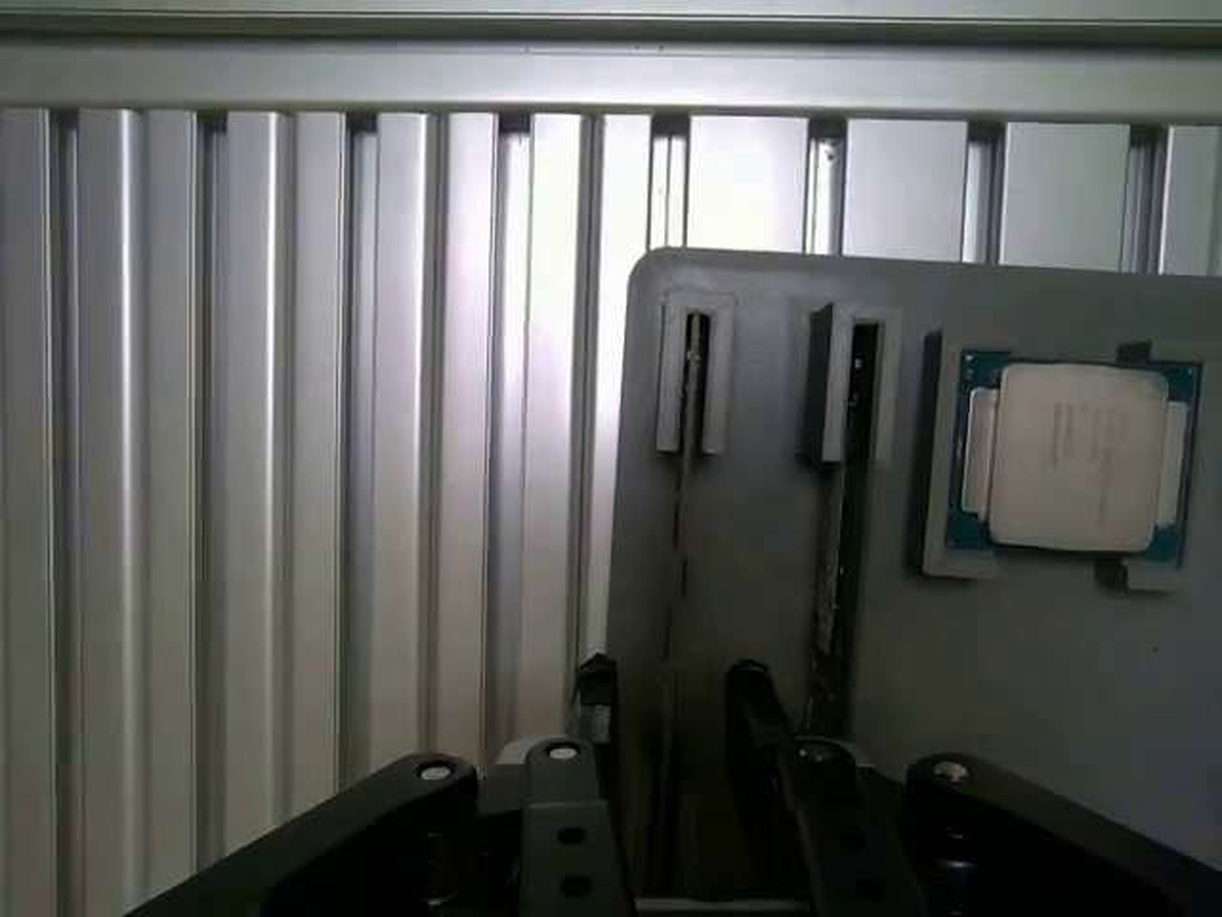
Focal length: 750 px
### What's the actual width across the square silver processor chip at (1079,440)?
a) 22 millimeters
b) 13 millimeters
c) 37 millimeters
d) 8 millimeters
c) 37 millimeters

